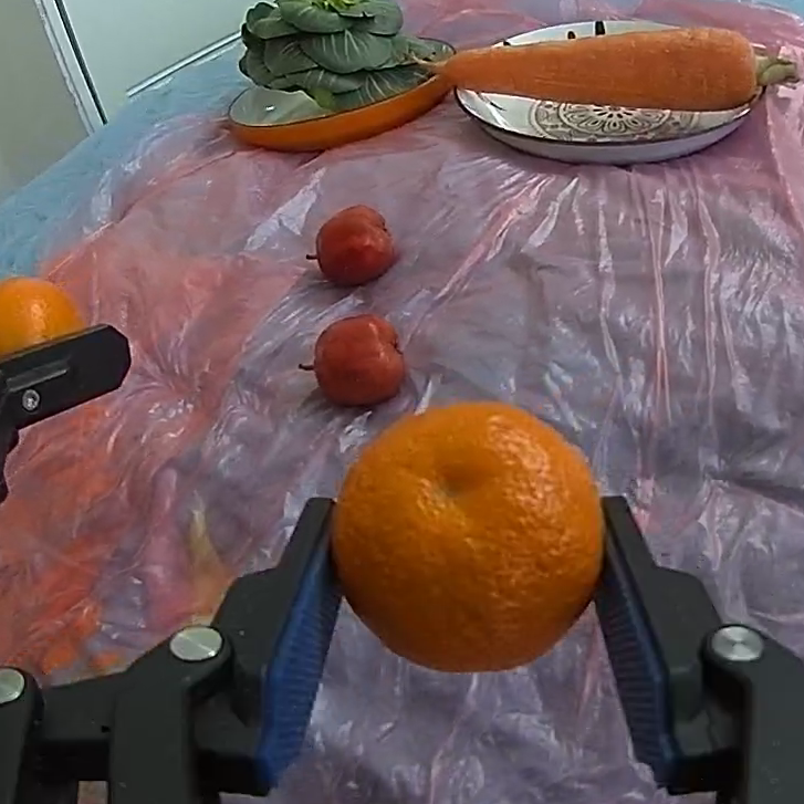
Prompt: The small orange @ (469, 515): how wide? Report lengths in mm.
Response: 42 millimetres.

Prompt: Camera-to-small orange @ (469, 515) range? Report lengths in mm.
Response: 95 millimetres.

